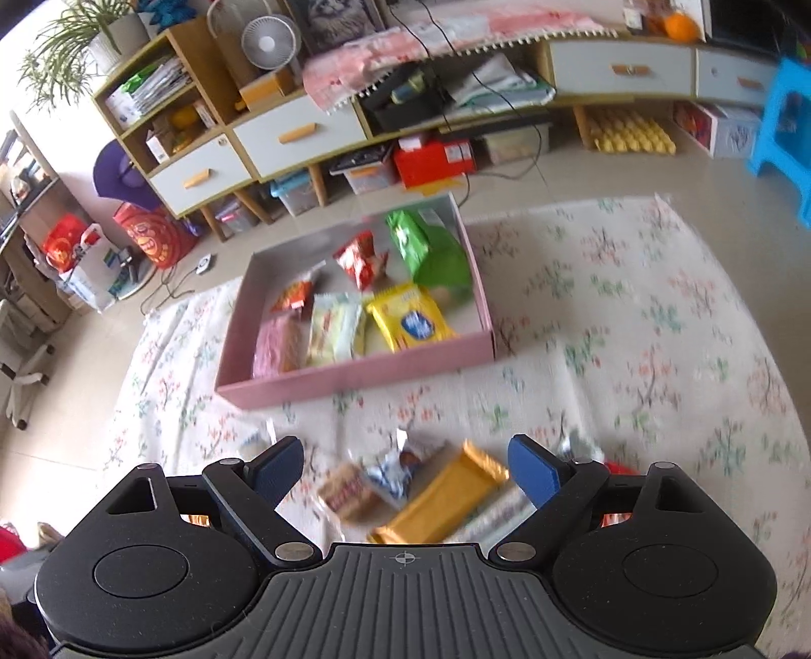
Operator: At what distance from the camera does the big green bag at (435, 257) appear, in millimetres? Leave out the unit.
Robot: 336
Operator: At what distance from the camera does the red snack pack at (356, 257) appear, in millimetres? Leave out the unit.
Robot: 388
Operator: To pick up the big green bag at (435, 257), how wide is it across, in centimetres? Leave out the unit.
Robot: 5.2
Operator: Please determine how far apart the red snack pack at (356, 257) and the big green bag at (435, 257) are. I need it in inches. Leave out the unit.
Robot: 3.8
